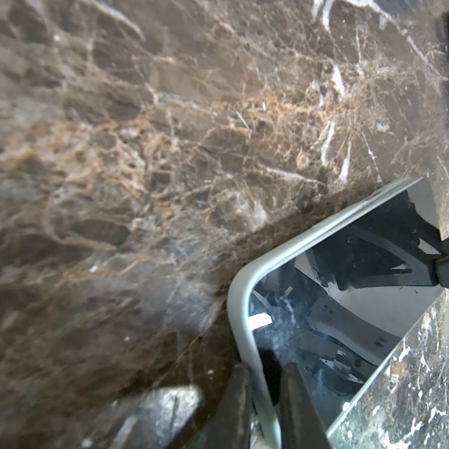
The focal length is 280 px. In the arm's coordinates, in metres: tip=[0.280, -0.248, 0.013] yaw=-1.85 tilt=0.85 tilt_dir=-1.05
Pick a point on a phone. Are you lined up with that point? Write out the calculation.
Phone: at (327, 300)
Spot straight below the gripper: (262, 382)
Gap right in the picture ≈ 0.032 m
Gap up in the picture ≈ 0.024 m
Picture right, in the arm's axes = (cos(yaw), sin(yaw)) = (cos(-1.85), sin(-1.85)) = (-0.276, -0.961)
Picture up, in the arm's axes = (-sin(yaw), cos(yaw)) = (0.961, -0.276)
Move = gap right × picture right + gap up × picture up = 0.032 × (-0.276, -0.961) + 0.024 × (0.961, -0.276) = (0.014, -0.037) m
Target = tip + move = (0.280, -0.248) + (0.014, -0.037) = (0.294, -0.285) m
Distance to move = √(0.014² + (-0.037)²) = 0.040 m
Lined up (within 0.02 m)? 0.040 ≥ 0.02, so no
